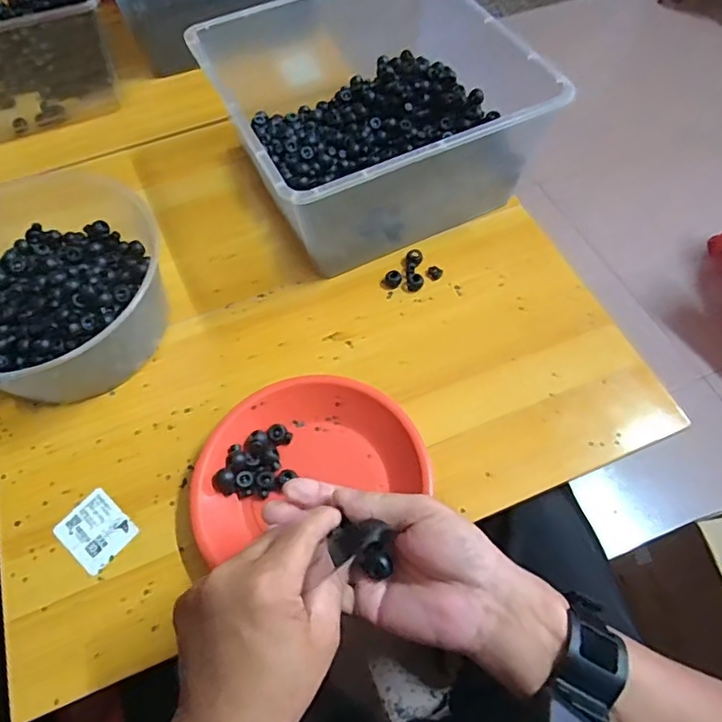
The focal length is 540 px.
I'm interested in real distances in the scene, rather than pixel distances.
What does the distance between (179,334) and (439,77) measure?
410mm

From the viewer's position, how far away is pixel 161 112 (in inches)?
27.45

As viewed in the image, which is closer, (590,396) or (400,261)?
(590,396)

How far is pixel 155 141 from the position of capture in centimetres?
68.4

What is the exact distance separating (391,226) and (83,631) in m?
0.459

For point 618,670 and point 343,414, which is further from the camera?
point 343,414

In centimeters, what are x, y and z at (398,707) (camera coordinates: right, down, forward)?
(5.5, 51.6, 80.5)

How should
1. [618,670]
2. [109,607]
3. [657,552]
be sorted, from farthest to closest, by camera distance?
[657,552], [109,607], [618,670]

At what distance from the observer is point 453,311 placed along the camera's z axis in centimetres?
56.0

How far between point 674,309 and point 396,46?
2.718ft

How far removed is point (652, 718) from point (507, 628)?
9.0cm

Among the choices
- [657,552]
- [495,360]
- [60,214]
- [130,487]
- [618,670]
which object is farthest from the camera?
[657,552]

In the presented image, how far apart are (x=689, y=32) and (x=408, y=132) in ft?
4.638

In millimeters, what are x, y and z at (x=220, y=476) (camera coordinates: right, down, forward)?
(-120, 99, 463)

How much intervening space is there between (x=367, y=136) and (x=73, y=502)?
498 millimetres

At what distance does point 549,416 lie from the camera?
500 mm

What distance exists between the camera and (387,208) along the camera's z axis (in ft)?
1.841

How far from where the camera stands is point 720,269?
110.9cm

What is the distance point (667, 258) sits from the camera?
46.67 inches

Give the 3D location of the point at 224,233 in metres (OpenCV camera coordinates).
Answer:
(-0.154, -0.144, 0.611)

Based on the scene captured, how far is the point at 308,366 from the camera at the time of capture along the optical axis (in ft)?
1.746

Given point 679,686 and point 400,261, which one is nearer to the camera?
point 679,686

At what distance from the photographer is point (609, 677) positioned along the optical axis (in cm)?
30.1
